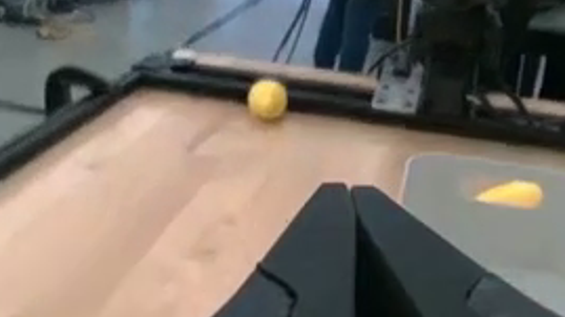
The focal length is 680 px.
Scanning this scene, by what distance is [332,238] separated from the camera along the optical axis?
0.282 ft

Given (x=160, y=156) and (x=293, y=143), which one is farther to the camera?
(x=293, y=143)

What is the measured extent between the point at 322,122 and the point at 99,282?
37.5cm

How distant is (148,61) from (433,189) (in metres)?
0.503

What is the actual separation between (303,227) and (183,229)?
1.524 ft

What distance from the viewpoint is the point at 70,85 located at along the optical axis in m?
0.779

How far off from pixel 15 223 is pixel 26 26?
4.475 m

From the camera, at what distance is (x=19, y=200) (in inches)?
22.39

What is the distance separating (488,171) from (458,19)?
27.3 centimetres

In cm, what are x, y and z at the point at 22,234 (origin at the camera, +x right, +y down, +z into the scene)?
(-19.7, 5.6, 52.2)

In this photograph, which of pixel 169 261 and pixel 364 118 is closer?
pixel 169 261

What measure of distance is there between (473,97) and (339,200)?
722 millimetres

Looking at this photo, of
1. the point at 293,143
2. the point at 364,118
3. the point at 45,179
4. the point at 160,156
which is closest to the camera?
the point at 45,179

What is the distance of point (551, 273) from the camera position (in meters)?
0.506

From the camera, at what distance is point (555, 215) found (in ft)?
1.620

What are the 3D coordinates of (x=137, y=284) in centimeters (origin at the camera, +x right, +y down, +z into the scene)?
(-9.9, 8.5, 47.4)

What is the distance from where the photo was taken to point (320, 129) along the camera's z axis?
2.498 feet

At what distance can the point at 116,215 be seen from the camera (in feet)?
1.831

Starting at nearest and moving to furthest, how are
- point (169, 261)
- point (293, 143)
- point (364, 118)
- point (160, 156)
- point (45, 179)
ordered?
1. point (169, 261)
2. point (45, 179)
3. point (160, 156)
4. point (293, 143)
5. point (364, 118)

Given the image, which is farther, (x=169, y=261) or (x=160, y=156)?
(x=160, y=156)

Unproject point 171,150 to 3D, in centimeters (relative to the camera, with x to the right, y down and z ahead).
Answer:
(-11.1, -0.9, 68.4)

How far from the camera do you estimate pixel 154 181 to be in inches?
24.34

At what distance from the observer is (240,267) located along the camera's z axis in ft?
1.642
